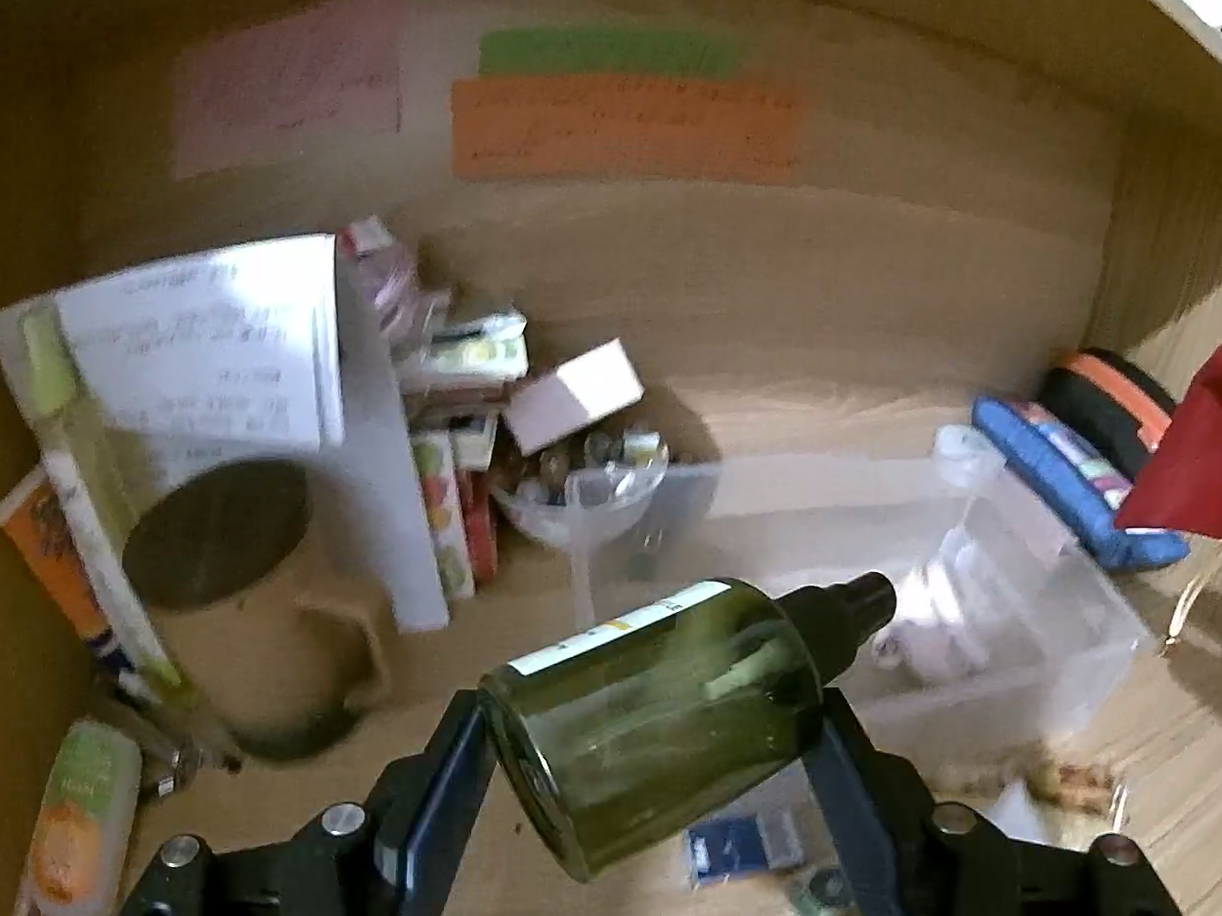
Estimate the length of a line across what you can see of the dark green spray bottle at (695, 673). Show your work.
Actual span ≈ 3.5 cm
Edges: (658, 602), (754, 784)
Span in the image = sqrt((754 - 658)^2 + (784 - 602)^2) = 206 px
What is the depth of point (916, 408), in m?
0.45
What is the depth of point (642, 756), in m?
0.09
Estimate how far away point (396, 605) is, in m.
0.29
